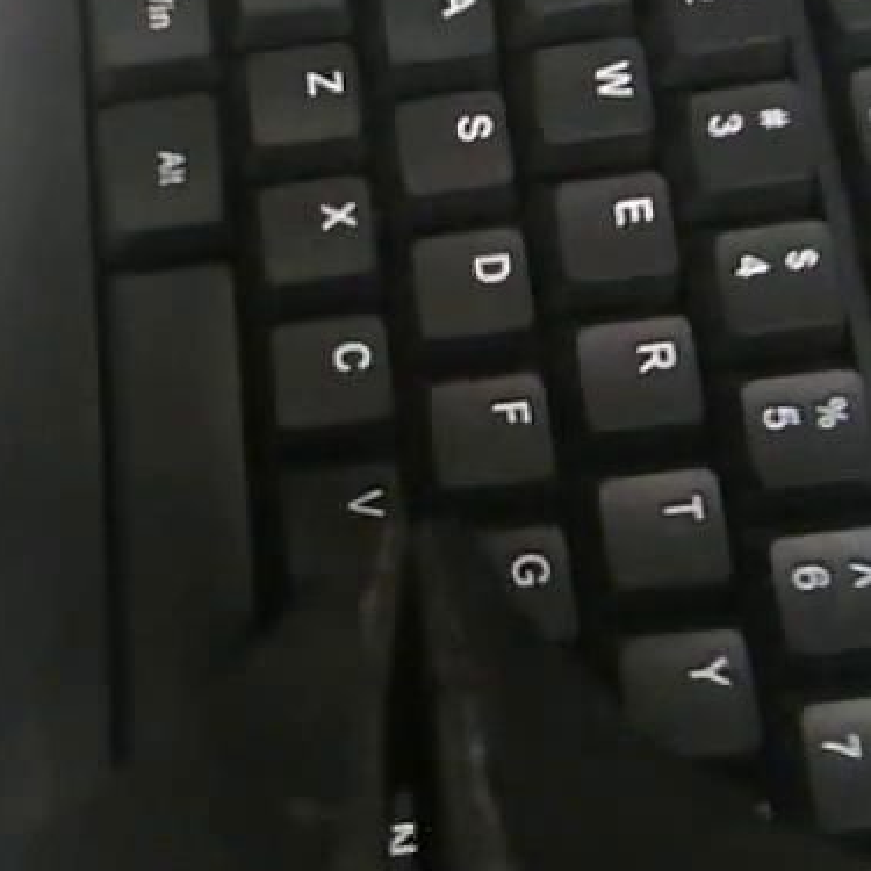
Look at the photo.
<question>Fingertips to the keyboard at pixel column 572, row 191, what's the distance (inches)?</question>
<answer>approximately 2.5 in</answer>
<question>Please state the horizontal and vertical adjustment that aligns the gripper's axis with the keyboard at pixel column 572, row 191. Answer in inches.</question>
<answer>right 0.9 in, up 1.6 in</answer>
